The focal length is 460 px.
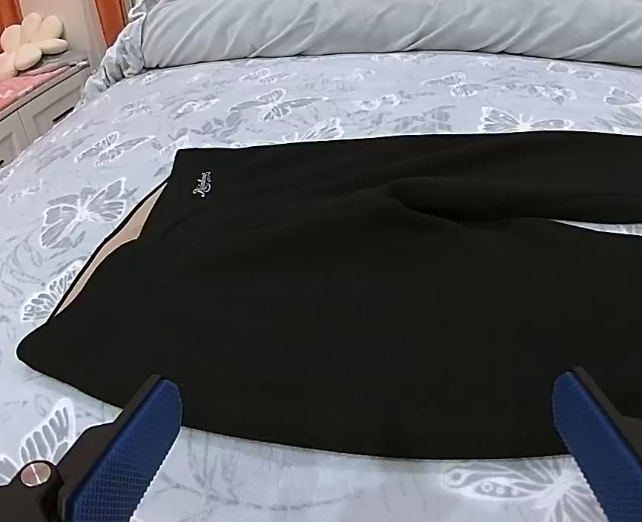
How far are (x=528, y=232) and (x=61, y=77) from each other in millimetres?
1962

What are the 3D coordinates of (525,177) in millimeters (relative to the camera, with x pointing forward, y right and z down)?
(401, 195, -79)

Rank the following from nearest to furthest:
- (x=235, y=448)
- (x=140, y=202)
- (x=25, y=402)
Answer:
(x=235, y=448) → (x=25, y=402) → (x=140, y=202)

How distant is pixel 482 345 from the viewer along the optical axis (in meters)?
0.27

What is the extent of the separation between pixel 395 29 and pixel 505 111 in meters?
0.43

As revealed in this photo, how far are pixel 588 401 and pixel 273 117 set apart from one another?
610 millimetres

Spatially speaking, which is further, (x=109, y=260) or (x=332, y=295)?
(x=109, y=260)

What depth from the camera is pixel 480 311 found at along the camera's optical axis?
0.29m

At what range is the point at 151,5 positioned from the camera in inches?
41.06

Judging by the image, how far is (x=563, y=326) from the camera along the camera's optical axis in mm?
270

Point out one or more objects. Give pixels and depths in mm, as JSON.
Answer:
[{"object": "black pants", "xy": [368, 279], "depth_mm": 336}]

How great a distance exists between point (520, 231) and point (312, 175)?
0.720 feet

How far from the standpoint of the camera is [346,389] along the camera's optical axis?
0.865 ft

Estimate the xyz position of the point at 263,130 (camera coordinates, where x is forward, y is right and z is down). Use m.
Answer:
(0.598, -0.080, -0.175)

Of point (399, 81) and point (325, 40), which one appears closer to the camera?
point (399, 81)

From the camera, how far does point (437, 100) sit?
614 mm

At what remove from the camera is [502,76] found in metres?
0.69

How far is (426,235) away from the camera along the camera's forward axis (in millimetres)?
366
